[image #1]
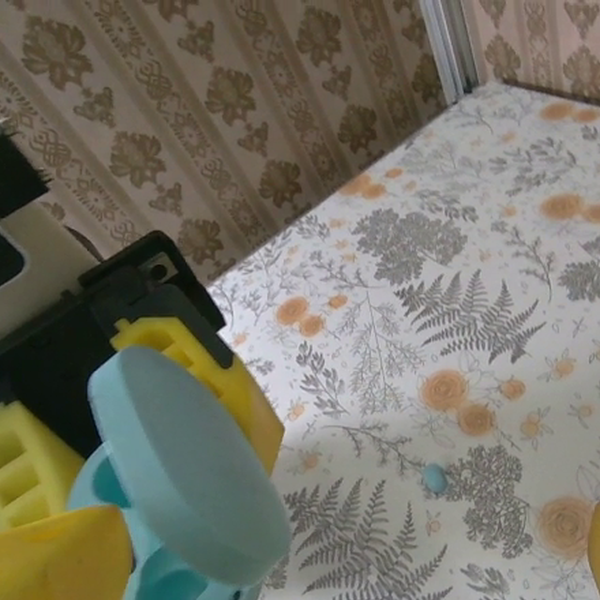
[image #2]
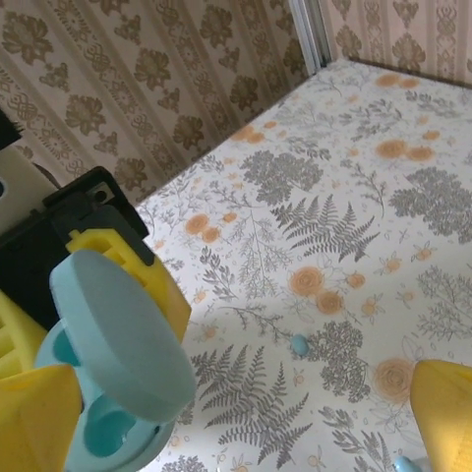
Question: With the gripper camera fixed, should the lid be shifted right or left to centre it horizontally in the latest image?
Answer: Right

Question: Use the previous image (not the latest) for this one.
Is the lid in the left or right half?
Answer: Left

